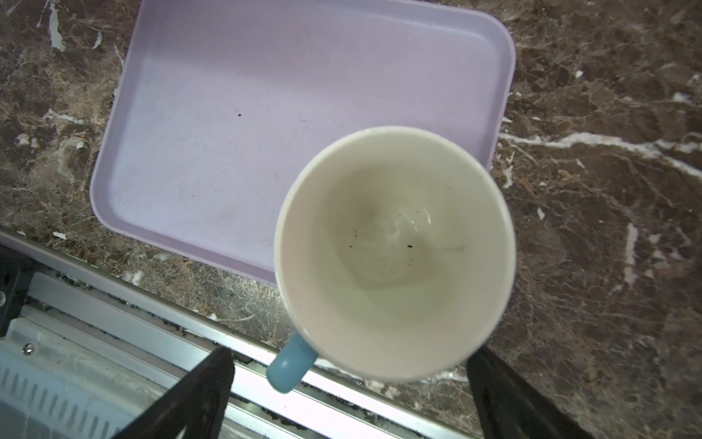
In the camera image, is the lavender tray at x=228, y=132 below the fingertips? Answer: No.
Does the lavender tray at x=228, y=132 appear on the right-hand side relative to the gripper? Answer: No.
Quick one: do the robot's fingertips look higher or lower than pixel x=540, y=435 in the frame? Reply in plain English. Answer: The robot's fingertips are higher in the frame.
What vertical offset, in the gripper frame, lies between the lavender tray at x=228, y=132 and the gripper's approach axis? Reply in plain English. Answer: From the hand camera's perspective, the lavender tray at x=228, y=132 is offset from the gripper centerline by 54 mm up.
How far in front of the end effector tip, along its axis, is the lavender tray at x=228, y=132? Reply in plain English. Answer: Counting only the direction the gripper points, the lavender tray at x=228, y=132 is ahead of the jaw tips by 157 mm.
